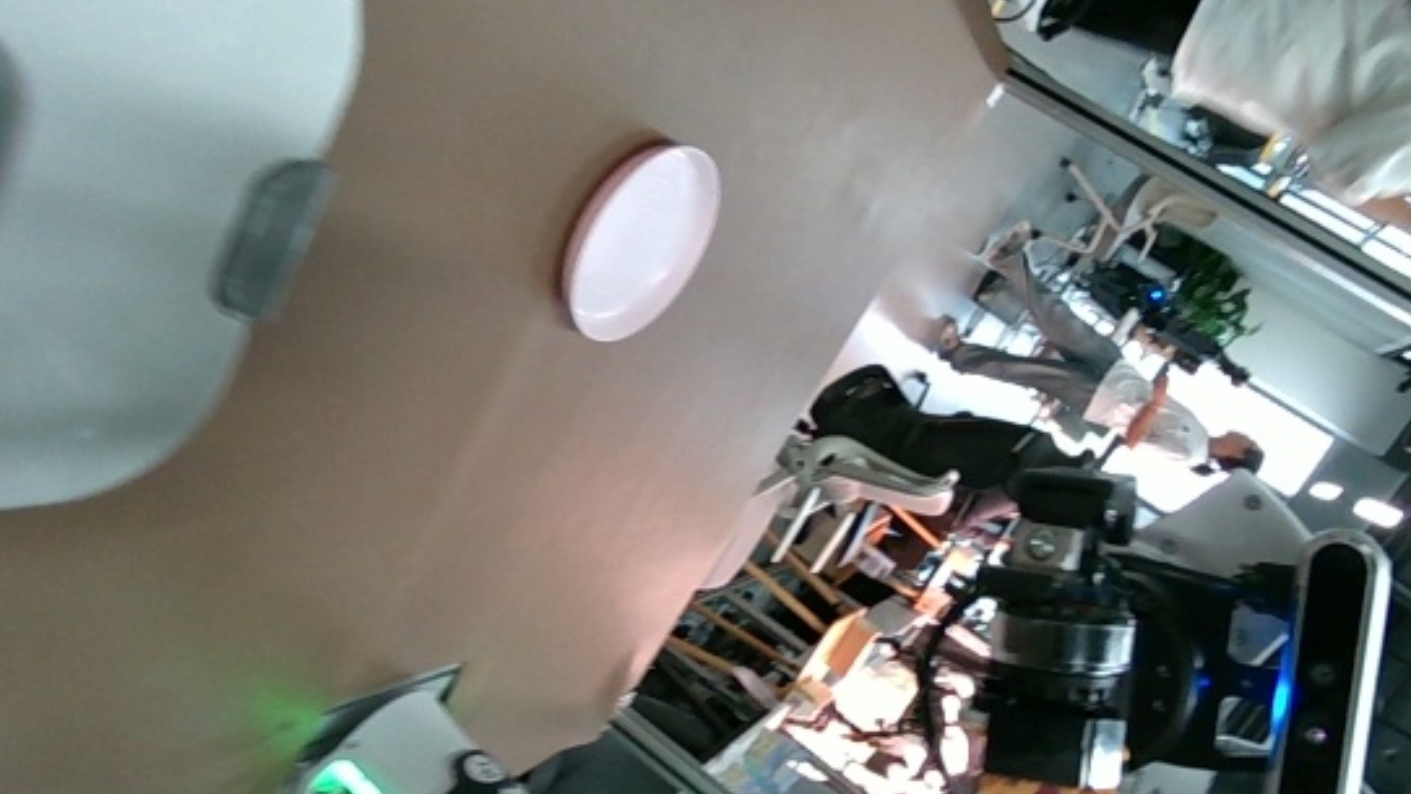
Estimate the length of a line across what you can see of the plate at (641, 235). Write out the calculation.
Actual size ~ 18.2 cm
Edge pixels: (584, 331), (694, 148)
Size in pixels = sqrt((694 - 584)**2 + (331 - 148)**2) = 214 px
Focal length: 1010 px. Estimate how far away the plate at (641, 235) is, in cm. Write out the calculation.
Depth = focal length * actual size / size in pixels = 1010 * 18.2 / 214 = 85.9 cm
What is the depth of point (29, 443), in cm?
33.2
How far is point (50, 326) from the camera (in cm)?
31.3
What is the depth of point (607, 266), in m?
0.856
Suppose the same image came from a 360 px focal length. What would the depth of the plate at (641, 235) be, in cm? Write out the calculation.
Depth = focal length * actual size / size in pixels = 360 * 18.2 / 214 = 30.6 cm
